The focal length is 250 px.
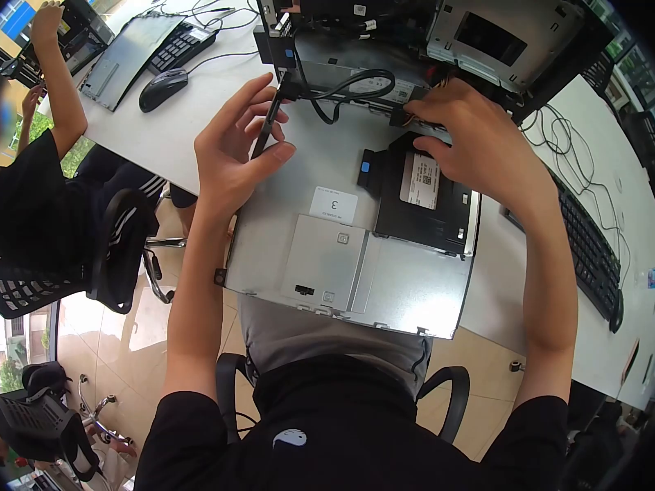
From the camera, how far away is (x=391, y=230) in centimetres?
26.3

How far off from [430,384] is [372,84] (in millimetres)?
698

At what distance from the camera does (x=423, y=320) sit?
0.275 m

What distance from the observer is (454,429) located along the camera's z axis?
408 mm

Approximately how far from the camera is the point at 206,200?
0.230 meters

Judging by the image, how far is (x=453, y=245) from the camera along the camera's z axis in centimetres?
26.0

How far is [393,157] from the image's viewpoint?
10.55 inches

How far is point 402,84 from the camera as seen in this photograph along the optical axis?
0.245 m

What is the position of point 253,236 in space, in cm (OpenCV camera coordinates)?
(-8.5, -1.1, 28.2)

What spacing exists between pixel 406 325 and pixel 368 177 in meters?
0.176

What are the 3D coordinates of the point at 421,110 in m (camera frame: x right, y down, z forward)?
(0.091, -0.128, 0.202)

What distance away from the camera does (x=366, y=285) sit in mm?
270

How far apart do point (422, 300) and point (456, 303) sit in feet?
0.161

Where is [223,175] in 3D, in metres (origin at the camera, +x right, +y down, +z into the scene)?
(-0.094, -0.064, 0.208)

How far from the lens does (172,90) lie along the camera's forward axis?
30.8 centimetres

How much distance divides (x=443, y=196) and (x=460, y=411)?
48.8 cm
